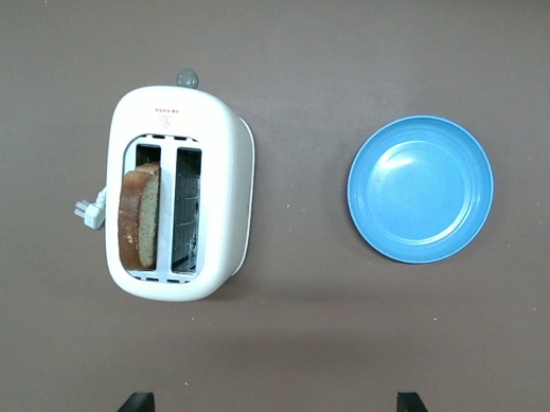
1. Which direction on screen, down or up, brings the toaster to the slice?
Down.
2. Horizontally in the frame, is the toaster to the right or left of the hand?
Left.
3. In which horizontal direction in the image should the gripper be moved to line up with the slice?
Left.
